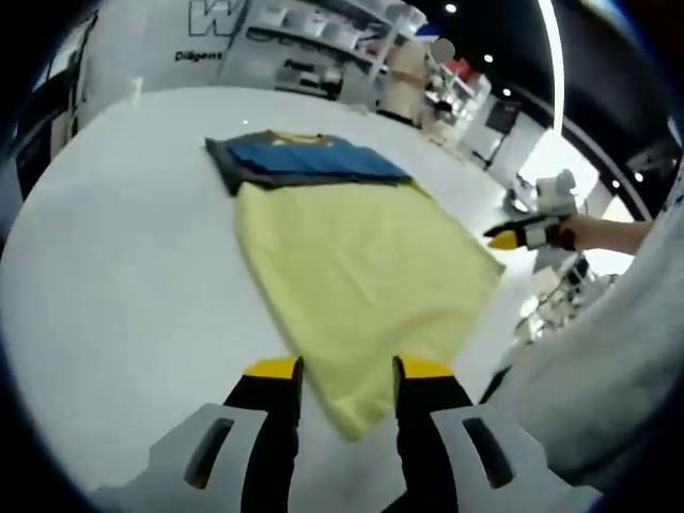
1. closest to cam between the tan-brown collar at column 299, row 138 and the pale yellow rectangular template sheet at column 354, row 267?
The pale yellow rectangular template sheet.
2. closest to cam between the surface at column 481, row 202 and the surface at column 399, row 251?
The surface at column 399, row 251.
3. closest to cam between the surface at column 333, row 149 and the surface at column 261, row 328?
The surface at column 261, row 328.
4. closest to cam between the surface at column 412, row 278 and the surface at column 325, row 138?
The surface at column 412, row 278.
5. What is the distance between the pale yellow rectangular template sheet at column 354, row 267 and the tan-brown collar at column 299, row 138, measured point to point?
319 millimeters.
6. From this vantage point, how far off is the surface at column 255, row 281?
163 millimeters.
